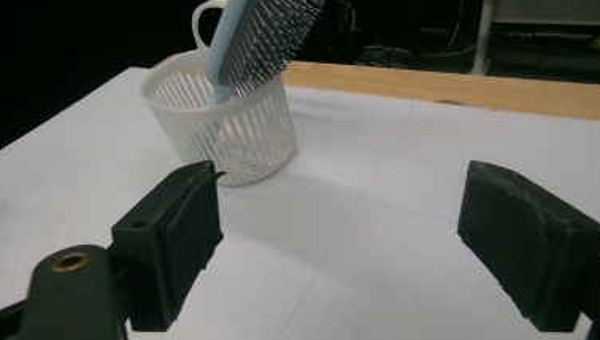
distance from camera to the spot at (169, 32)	139.8 centimeters
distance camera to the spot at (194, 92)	37.9 centimeters
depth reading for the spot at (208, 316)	23.9 centimeters
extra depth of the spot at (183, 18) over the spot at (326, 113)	101.1 centimeters
